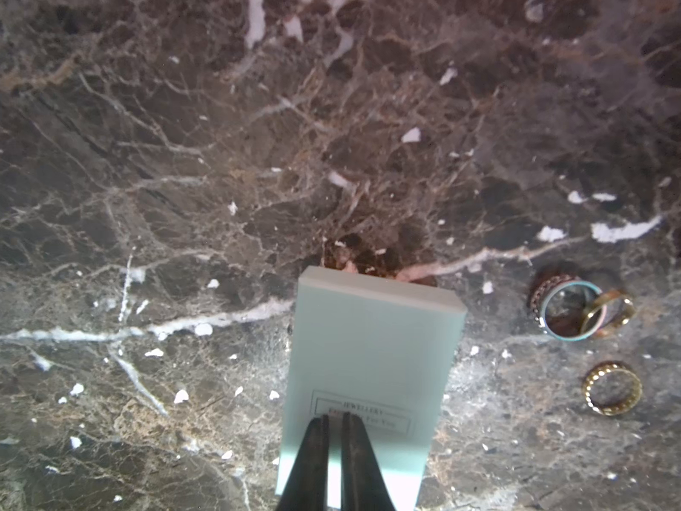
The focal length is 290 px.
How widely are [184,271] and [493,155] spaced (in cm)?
12.7

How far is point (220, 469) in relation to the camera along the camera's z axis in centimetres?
13.9

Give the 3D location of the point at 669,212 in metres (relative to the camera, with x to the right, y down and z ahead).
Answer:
(0.112, -0.014, 0.101)

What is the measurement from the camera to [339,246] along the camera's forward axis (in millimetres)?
112

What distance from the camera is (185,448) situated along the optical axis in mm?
139

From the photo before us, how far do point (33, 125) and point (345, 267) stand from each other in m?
0.14

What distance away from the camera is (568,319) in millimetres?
111

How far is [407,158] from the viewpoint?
104 millimetres

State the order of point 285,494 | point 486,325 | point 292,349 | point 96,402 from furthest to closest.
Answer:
1. point 96,402
2. point 486,325
3. point 292,349
4. point 285,494

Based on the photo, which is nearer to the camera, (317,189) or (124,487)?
(317,189)

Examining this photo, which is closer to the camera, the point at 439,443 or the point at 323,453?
the point at 323,453

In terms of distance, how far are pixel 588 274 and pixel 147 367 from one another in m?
0.19

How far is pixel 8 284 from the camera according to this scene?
0.420 ft

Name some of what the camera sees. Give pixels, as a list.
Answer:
- beaded gold ring (588, 388)
- rings (591, 314)

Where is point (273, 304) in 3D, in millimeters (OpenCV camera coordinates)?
(-28, 19, 119)

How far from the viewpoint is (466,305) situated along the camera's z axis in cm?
11.3

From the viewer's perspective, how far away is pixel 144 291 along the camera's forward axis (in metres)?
0.12

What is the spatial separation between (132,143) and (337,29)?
87mm
